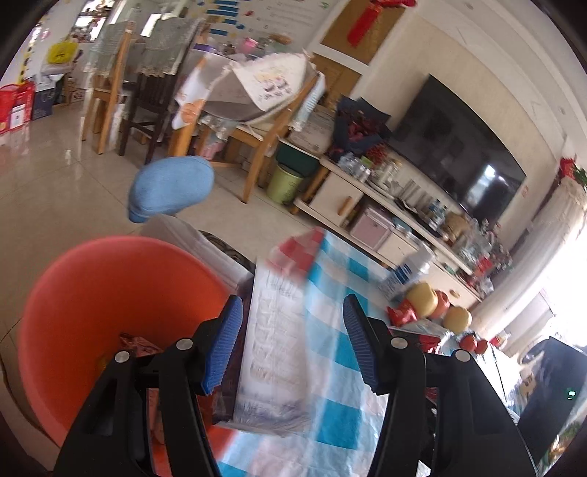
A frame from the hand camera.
Has point (146, 210) got more than 50 cm of space between it and the camera? Return JSON.
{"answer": false}
How far back is point (455, 111) relative to point (295, 68), as seen by the camera (cm)? Return JSON.
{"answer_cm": 28.1}
Checking: how far is point (273, 199) from my camera right now (cm)? Return JSON.
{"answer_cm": 161.4}
Tell which is farther away: point (156, 265) or point (383, 307). Return JSON.
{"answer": "point (383, 307)"}
Estimate the camera's range to point (406, 191). I need it in cm. Return JSON.
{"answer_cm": 158.4}
How far would I have to move to get from point (383, 307) to point (273, 199) in a straight line (cm)? Return JSON.
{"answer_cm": 132.1}
How far is point (455, 111) to point (156, 265) (cm)? Return JSON.
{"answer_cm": 190.7}
